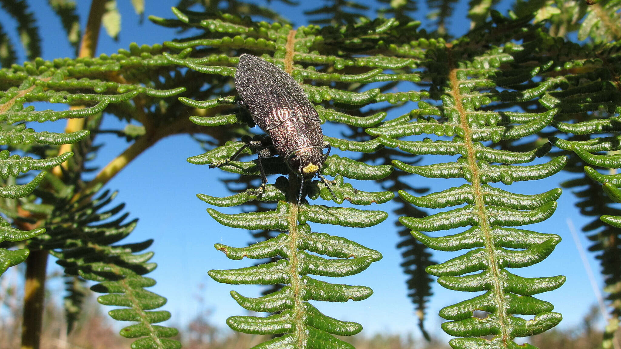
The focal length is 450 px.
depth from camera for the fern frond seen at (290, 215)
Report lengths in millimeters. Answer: 70 mm
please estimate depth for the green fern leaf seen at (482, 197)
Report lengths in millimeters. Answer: 67 mm
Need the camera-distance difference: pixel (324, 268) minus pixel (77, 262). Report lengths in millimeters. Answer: -28 mm
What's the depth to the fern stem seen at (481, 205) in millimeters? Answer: 66 mm
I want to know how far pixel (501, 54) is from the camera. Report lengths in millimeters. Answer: 90 mm
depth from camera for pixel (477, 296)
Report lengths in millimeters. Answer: 60 mm
